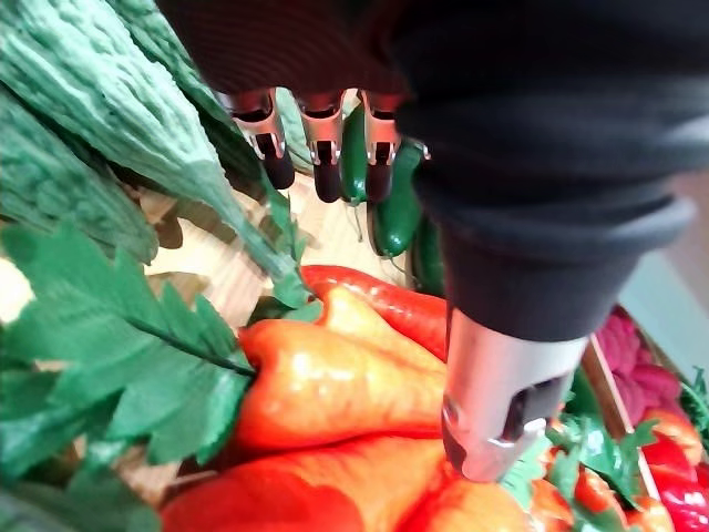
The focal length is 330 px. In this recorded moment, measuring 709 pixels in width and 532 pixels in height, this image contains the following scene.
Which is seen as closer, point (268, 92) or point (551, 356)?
point (551, 356)

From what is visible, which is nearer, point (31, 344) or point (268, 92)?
point (31, 344)

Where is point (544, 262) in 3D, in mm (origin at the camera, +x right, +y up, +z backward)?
(30, 2, -56)

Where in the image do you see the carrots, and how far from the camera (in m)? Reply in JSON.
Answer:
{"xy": [331, 387], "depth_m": 0.109}

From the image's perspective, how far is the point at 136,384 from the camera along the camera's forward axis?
0.098 m

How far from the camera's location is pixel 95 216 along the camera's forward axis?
0.381 ft

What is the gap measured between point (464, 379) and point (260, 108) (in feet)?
0.364

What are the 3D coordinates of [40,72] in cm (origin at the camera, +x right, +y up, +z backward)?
(-9.3, 5.7, -9.2)

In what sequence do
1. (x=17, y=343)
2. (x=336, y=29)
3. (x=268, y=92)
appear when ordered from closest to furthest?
(x=336, y=29) < (x=17, y=343) < (x=268, y=92)

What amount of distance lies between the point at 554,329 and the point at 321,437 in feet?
0.259

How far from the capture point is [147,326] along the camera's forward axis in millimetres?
106

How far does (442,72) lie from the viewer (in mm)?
49

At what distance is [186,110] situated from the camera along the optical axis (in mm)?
114

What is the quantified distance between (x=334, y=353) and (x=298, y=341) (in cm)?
1.3

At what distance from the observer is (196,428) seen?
0.324ft

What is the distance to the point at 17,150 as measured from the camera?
9.7 cm

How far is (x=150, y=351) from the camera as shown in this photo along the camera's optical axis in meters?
0.103

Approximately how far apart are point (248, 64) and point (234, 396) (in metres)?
0.092
